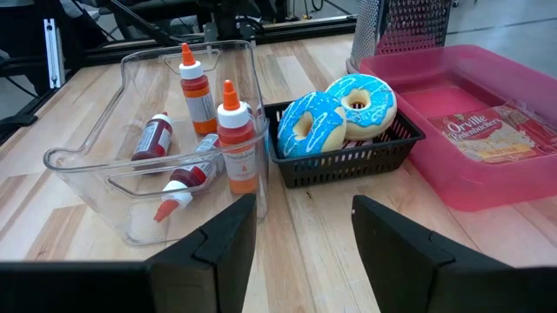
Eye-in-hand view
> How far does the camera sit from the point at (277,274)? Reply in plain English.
Roughly 9.2 inches.
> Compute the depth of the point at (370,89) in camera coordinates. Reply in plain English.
Depth: 12.4 inches.
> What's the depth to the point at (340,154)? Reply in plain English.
I'd say 10.9 inches.
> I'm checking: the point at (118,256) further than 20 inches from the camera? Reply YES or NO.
NO
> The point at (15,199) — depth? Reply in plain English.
12.7 inches from the camera.
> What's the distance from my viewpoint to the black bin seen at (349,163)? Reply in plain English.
Its depth is about 11.6 inches.
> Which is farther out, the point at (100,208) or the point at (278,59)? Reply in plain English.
It's the point at (278,59).
